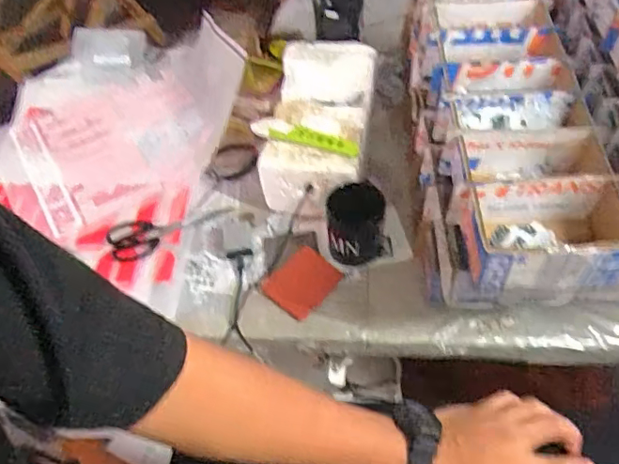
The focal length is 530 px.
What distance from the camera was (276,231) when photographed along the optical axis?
0.823m

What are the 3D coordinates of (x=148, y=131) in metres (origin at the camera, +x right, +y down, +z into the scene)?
(-0.279, -0.177, 0.962)

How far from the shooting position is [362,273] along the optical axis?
76.7cm

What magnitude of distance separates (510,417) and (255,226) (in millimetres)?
477

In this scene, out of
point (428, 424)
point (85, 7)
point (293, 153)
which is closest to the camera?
point (428, 424)

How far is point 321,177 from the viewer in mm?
747

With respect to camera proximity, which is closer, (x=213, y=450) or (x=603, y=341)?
(x=213, y=450)

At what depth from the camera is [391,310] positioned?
0.733 meters

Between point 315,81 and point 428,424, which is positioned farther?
point 315,81

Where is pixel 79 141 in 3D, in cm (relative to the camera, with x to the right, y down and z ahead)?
(-40.5, -16.1, 98.7)

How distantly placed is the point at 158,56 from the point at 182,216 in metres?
0.425

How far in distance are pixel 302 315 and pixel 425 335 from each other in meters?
0.168

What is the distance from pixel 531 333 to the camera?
69.8cm

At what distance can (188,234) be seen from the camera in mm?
831

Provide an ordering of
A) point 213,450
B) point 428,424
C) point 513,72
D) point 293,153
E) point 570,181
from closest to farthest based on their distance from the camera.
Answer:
point 213,450 → point 428,424 → point 570,181 → point 513,72 → point 293,153

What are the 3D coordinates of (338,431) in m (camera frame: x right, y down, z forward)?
(0.023, 0.154, 0.413)

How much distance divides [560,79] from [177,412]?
58.8 centimetres

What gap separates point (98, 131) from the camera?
0.991m

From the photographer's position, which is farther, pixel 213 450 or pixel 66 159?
pixel 66 159

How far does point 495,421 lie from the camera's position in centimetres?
46.2

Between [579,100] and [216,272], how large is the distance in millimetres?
532

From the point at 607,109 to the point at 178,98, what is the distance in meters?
0.706

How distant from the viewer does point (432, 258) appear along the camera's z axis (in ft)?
2.442
